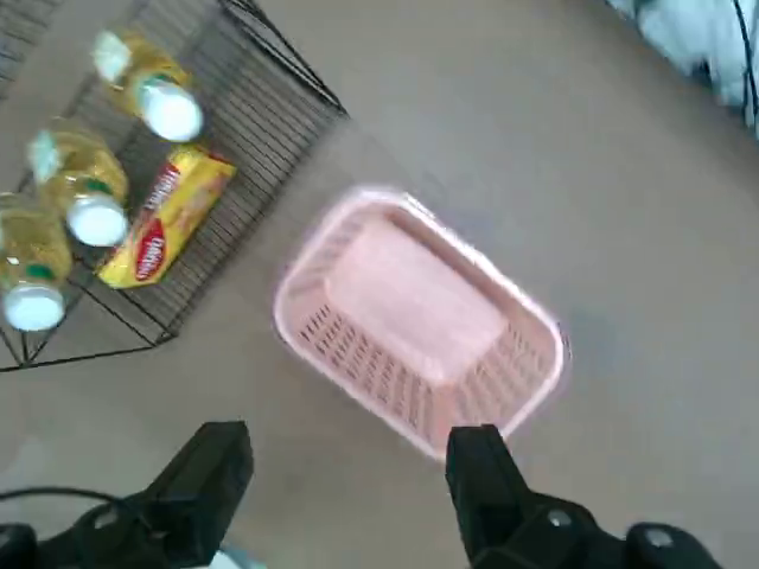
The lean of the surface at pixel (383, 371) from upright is 5 degrees.
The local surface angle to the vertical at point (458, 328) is 90 degrees.
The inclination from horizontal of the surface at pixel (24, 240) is 55 degrees.
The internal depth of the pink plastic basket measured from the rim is 17.0 cm.
